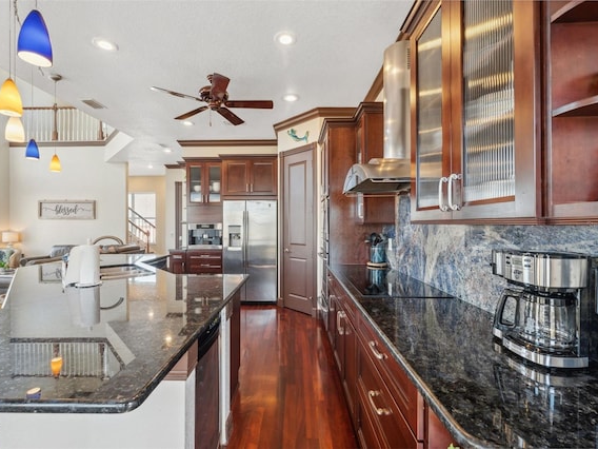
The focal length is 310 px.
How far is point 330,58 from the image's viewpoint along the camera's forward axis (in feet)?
9.83

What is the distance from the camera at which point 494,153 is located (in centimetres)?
105

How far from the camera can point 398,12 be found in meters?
2.33

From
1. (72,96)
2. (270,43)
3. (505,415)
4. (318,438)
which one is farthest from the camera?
(72,96)

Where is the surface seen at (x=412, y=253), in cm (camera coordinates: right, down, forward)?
(96, 25, 265)

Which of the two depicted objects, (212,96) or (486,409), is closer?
(486,409)

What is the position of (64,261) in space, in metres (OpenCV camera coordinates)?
(-1.59, 0.25, 2.02)

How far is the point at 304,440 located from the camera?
75.4 inches

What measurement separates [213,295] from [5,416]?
2.95ft

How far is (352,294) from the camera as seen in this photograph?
1922 millimetres

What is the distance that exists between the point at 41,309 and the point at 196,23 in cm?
231

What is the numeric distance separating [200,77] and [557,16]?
3281 millimetres

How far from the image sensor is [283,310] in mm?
4795

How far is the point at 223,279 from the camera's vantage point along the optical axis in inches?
85.0

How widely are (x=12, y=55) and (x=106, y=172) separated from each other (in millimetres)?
5165

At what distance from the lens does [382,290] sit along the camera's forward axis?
2.04 metres

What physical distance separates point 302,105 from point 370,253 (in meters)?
2.22

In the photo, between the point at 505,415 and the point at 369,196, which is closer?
the point at 505,415

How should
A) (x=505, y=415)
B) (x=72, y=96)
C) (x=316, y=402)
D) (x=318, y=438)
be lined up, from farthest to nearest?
(x=72, y=96), (x=316, y=402), (x=318, y=438), (x=505, y=415)

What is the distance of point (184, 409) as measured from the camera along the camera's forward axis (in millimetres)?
1078

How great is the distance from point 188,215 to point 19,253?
3.72 metres

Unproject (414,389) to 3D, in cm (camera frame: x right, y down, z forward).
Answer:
(35, 50, 94)

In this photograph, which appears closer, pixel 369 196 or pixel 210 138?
pixel 369 196
